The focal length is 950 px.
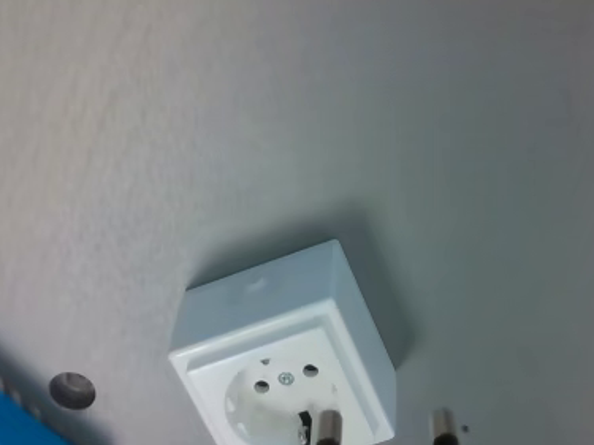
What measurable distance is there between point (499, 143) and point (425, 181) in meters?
0.029

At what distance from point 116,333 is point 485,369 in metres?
0.142

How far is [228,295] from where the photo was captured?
347 millimetres

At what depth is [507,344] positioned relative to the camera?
14.40 inches

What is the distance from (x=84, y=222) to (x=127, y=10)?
78 mm

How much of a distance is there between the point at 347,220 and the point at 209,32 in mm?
80

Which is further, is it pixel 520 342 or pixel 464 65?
pixel 520 342

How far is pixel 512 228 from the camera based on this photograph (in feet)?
1.134

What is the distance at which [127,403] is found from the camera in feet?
1.275

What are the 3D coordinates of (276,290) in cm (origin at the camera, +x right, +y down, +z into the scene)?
(-0.7, 2.3, 33.5)

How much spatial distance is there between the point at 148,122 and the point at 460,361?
146 mm

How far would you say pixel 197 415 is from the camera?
38.9 cm

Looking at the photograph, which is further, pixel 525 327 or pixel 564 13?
pixel 525 327

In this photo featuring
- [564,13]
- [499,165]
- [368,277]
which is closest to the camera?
[564,13]

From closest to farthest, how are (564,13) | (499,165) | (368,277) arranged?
(564,13) < (499,165) < (368,277)

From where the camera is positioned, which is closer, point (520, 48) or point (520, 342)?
point (520, 48)

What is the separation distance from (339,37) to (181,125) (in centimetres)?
6.2

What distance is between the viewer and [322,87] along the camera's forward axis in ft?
1.079

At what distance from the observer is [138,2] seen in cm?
32.2

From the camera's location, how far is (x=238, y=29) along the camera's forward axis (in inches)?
12.72

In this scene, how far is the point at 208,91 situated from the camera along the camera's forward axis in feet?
1.090

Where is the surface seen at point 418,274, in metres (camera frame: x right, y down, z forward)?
(0.045, 0.019, 0.356)

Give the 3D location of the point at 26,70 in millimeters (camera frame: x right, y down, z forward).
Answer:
(-88, -49, 334)
